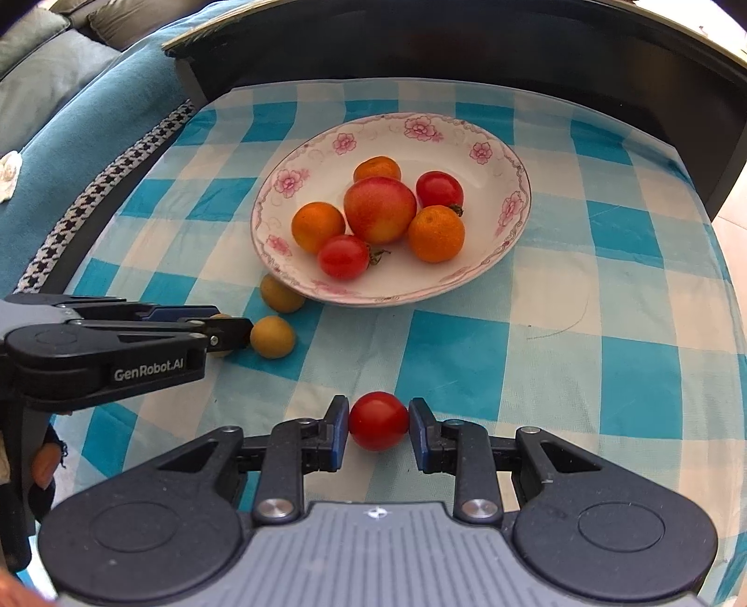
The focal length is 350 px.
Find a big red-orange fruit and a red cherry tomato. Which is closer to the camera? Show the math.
Big red-orange fruit: at (379, 205), depth ≈ 19.1 cm
Red cherry tomato: at (379, 420), depth ≈ 13.3 cm
Comparison: 13.3 < 19.1
Closer to the camera: red cherry tomato
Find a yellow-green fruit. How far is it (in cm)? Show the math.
Pixel: (273, 338)
Endpoints: (256, 322), (288, 353)
Apparent size = √((288 - 256)² + (353 - 322)²) = 45 px
Real size ≈ 2.6 cm
Distance = focal length · real size / apparent size = 350 · 2.6 / 45 = 20.2 cm
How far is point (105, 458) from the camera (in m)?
0.183
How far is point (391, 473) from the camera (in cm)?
16.2
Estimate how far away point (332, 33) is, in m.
0.238
